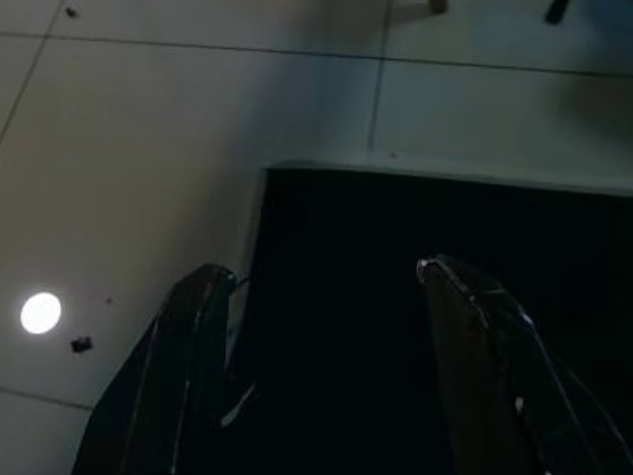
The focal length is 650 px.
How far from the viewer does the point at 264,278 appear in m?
0.805

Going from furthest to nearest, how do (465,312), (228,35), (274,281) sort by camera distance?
(228,35)
(274,281)
(465,312)

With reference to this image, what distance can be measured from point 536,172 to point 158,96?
53.2 centimetres

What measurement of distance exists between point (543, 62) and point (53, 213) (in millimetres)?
710

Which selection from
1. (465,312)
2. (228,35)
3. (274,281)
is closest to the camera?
(465,312)

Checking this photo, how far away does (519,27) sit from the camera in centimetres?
93.7

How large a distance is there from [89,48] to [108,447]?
100.5 centimetres

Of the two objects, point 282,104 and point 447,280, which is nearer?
point 447,280

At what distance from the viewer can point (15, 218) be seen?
0.859m

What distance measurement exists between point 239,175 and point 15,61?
430 millimetres

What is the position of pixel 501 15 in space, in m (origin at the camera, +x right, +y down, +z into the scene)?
(0.272, -0.329, 0.949)

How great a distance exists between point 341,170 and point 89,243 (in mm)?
346

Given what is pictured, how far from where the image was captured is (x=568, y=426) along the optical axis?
0.075 m

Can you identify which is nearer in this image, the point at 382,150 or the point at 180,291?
the point at 180,291

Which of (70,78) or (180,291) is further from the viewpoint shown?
(70,78)

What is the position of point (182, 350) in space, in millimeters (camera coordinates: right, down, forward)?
(-17, 14, 83)

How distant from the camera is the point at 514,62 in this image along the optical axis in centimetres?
91.3

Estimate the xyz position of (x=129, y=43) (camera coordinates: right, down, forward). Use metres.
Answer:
(-0.291, -0.302, 0.966)

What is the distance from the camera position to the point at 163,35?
96.8 centimetres

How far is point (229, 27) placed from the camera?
0.966 metres

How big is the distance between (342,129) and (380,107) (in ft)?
0.208

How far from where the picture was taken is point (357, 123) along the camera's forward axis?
0.886 metres

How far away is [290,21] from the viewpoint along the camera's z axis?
0.966 m
